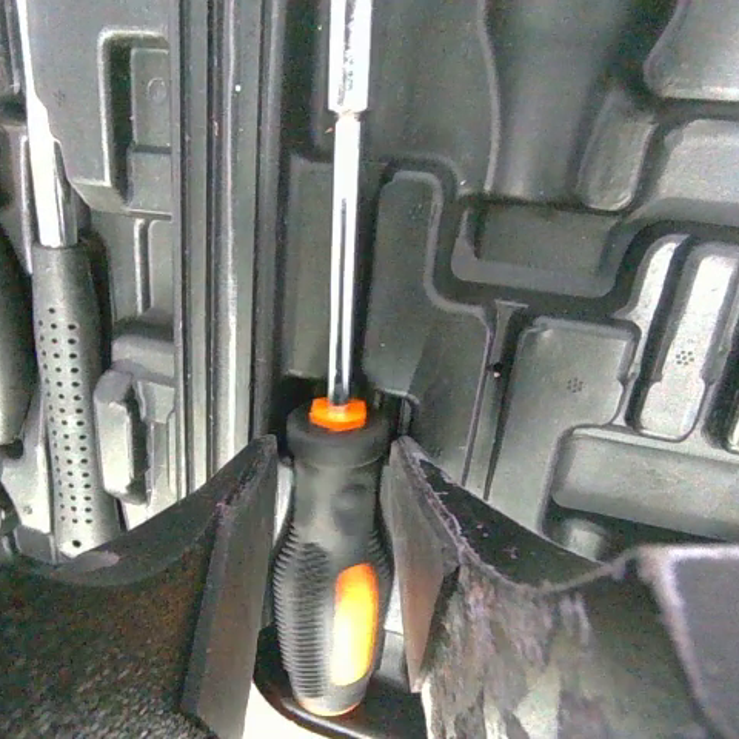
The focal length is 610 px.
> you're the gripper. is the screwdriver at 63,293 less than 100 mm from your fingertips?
yes
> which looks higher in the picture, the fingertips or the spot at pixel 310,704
the fingertips
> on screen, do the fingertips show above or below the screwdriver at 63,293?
below
